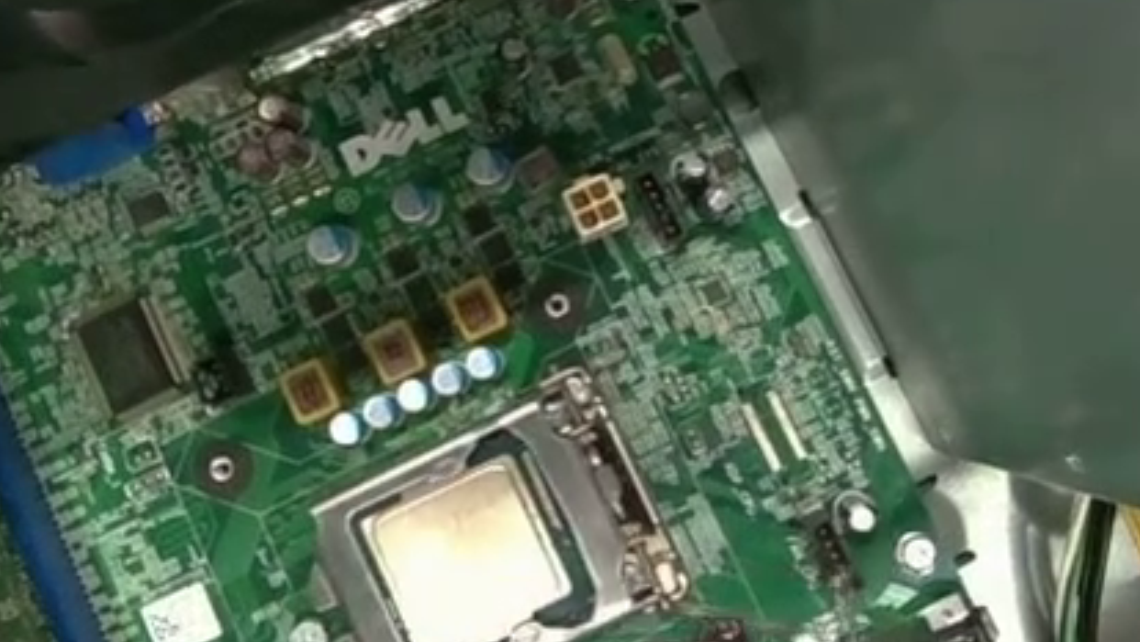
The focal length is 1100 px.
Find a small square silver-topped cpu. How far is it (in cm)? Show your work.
Position in the image: (469, 560)
Endpoints: (391, 597), (547, 527)
Size in pixels = sqrt((547 - 391)^2 + (597 - 527)^2) = 171 px
Real size: about 3.3 cm
Depth = focal length * real size / size in pixels = 1100 * 3.3 / 171 = 21.2 cm
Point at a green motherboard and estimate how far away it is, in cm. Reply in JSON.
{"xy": [463, 249], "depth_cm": 22.5}
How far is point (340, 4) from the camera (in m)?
0.182
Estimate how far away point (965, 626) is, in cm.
20.8
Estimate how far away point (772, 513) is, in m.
0.221
